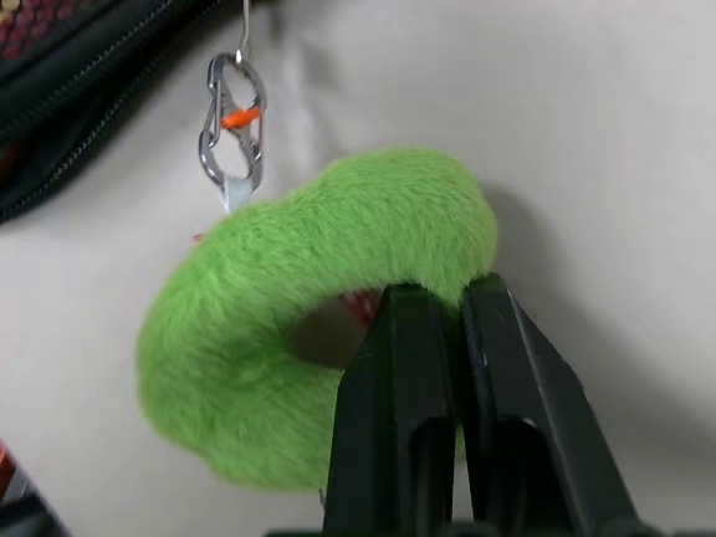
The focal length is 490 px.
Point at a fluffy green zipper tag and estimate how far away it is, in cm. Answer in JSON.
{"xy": [321, 296], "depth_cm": 8.6}
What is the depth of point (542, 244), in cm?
10.7
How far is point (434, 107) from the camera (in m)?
0.12
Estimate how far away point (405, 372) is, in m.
0.07
